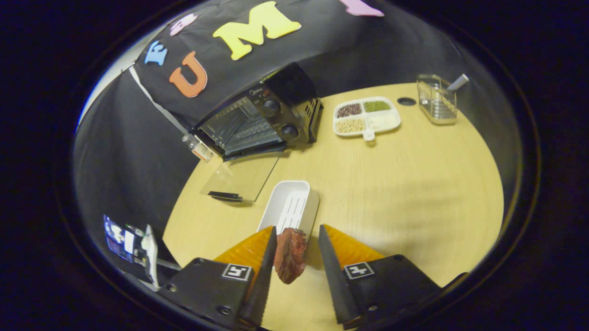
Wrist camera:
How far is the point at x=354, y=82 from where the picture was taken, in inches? Close to 18.6 inches.
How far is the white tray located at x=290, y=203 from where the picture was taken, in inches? Close to 9.8 inches.
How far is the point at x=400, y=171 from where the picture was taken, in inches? Close to 7.7 inches.
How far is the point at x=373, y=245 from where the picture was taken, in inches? Close to 5.7 inches.
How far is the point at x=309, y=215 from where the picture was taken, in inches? Close to 8.0 inches.
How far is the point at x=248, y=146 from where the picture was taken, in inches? Close to 16.8 inches.
